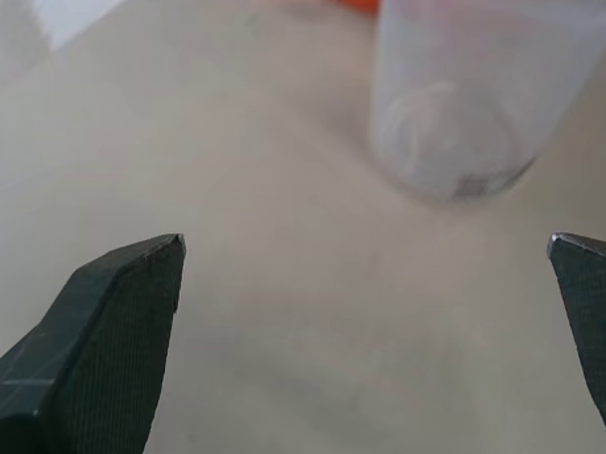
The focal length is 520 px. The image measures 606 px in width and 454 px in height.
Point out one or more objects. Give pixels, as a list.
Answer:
- small cup (505, 49)

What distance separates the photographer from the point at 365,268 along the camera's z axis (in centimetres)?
16.5

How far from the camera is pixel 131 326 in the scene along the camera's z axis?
0.248ft

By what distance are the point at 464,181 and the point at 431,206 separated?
1.4 centimetres

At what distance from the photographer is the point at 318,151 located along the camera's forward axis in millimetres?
197

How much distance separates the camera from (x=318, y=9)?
0.238 m

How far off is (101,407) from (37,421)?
0.41 inches

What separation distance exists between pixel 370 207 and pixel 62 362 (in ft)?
0.435

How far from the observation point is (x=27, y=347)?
0.208 feet

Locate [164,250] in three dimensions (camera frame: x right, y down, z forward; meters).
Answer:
(-0.023, 0.004, 0.089)

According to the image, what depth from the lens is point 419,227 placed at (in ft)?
0.573

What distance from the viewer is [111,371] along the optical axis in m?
0.069

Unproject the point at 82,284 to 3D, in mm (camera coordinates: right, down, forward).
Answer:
(-30, 8, 73)

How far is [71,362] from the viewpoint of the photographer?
0.202 feet
